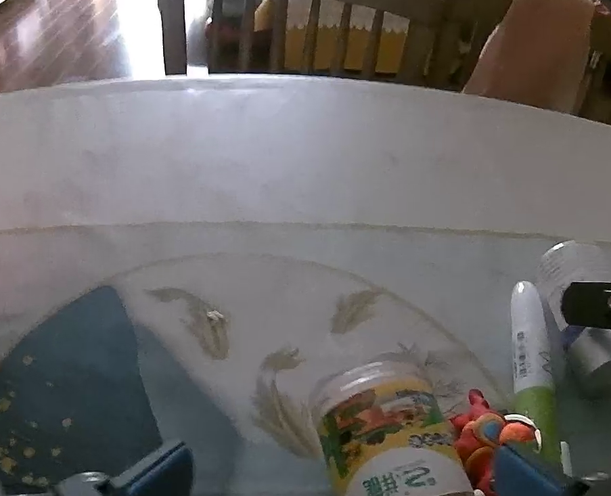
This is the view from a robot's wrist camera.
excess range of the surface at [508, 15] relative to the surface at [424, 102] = 37.9 cm.
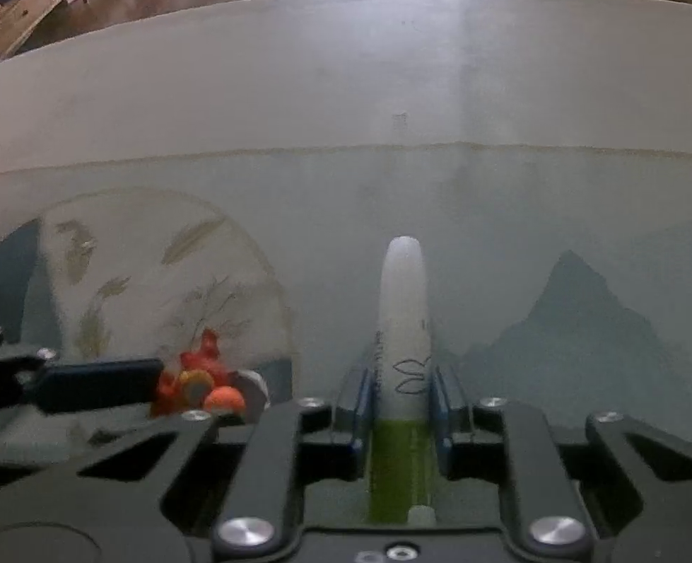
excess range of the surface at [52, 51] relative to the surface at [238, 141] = 14.3 cm.
